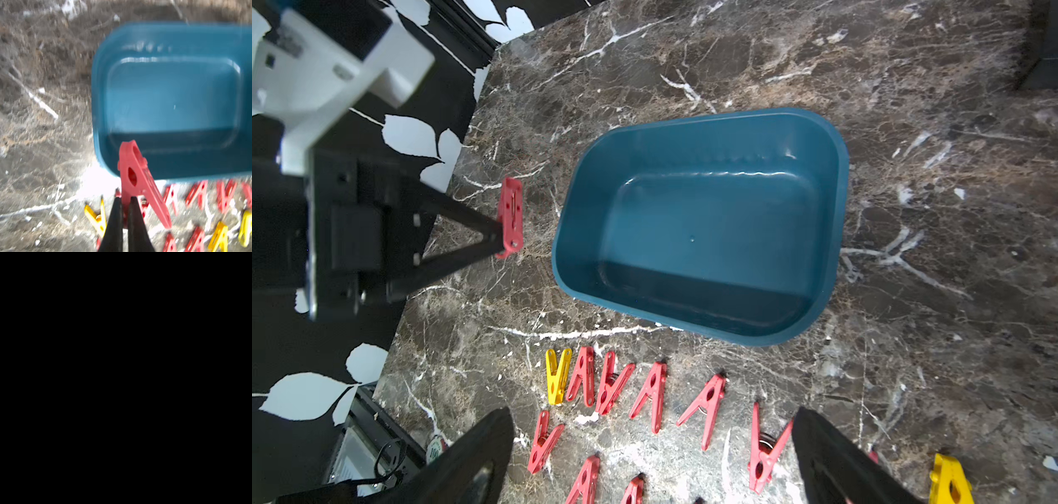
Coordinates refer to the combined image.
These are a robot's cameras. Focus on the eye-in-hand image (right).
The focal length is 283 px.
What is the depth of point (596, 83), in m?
0.431
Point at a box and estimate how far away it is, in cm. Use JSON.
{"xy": [701, 227], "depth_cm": 28.7}
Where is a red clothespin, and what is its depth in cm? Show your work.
Position in the image: (510, 216)
Edge pixels: (509, 256), (513, 177)
Span in pixels = √((513 − 509)² + (256 − 177)²) = 79 px
Physical span ≈ 5.6 cm
Distance from the camera = focal length × physical span / span in pixels = 283 × 5.6 / 79 = 20.1 cm
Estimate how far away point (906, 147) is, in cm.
22.6
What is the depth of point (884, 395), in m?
0.196
